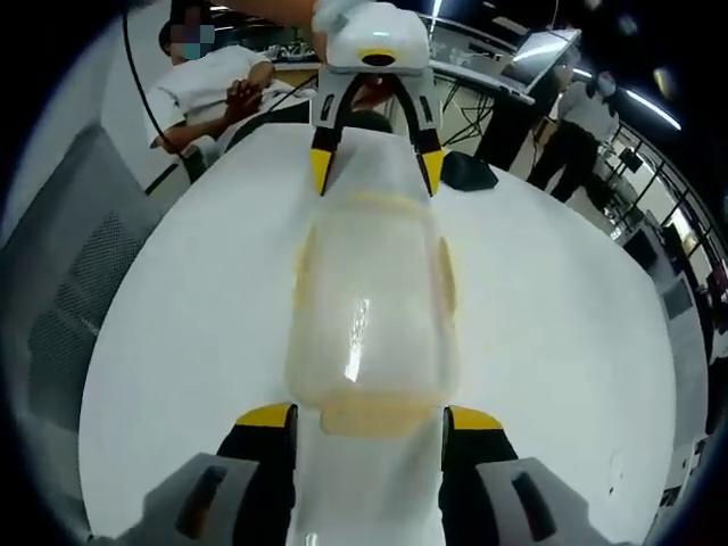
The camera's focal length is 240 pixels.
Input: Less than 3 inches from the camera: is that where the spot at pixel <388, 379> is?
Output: nope
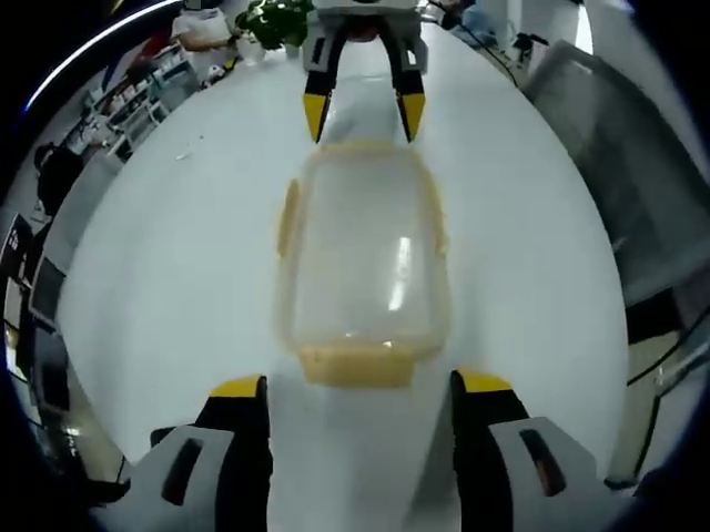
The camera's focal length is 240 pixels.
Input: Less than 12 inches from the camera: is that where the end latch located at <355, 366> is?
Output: yep
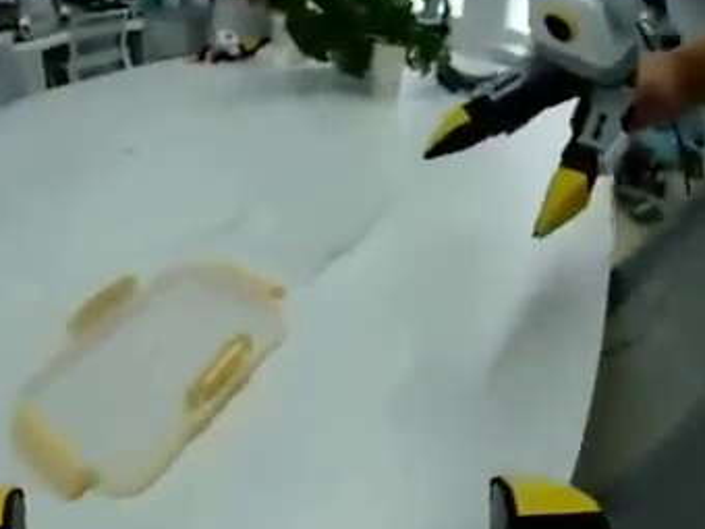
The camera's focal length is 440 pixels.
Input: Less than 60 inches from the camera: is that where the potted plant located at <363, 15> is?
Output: yep
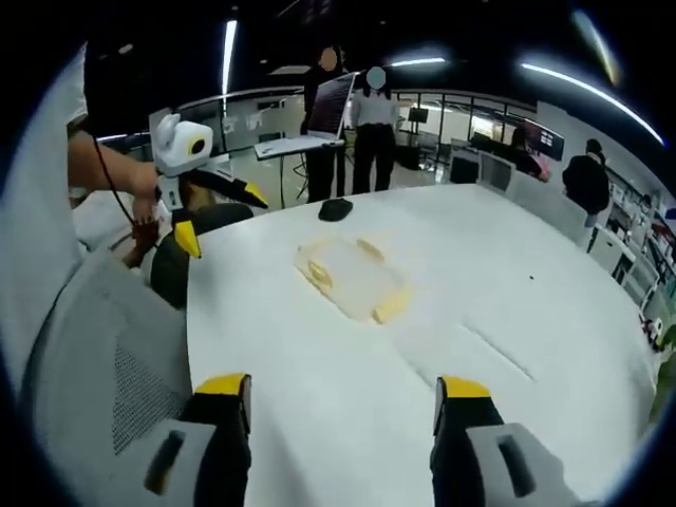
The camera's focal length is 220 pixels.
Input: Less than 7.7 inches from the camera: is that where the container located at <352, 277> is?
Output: nope
